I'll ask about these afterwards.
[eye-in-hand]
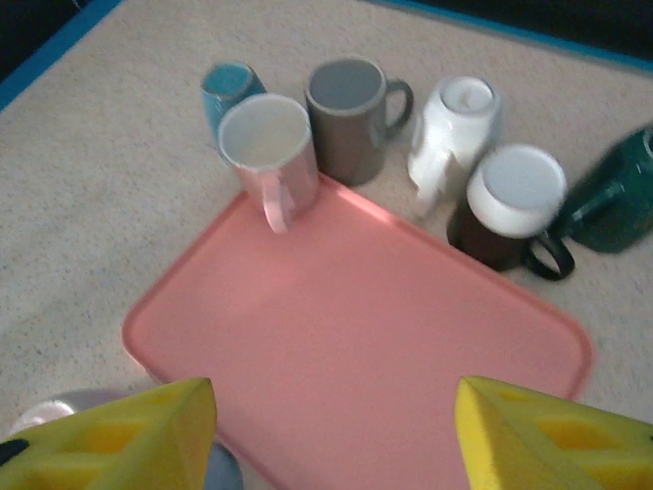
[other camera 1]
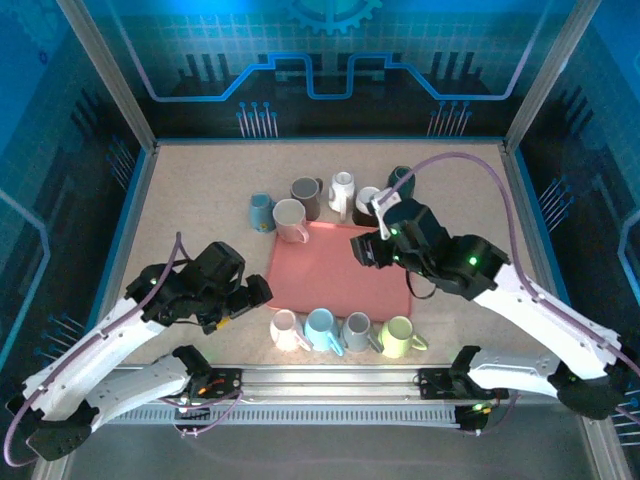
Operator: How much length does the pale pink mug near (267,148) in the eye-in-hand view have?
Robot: Probably 12.0 cm.
